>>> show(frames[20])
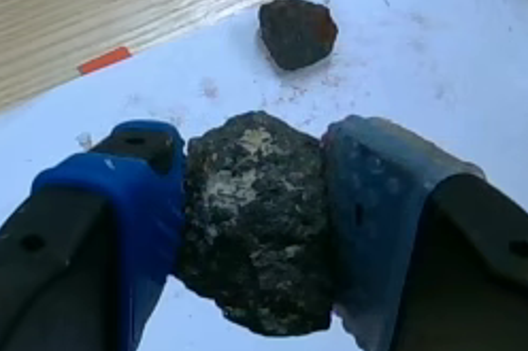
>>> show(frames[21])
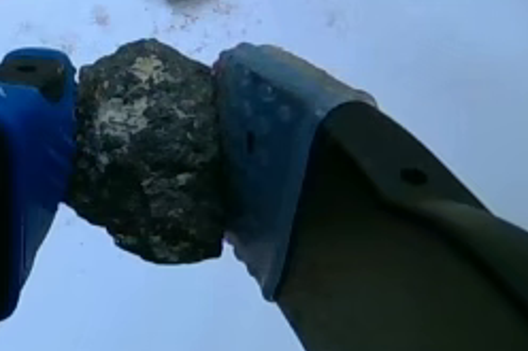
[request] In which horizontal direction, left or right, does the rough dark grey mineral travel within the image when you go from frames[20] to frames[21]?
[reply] Left.
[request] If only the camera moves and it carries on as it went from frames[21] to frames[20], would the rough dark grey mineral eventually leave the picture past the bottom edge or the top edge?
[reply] The bottom edge.
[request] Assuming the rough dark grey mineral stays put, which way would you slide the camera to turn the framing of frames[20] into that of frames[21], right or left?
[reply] Right.
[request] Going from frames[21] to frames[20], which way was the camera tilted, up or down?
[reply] Up.
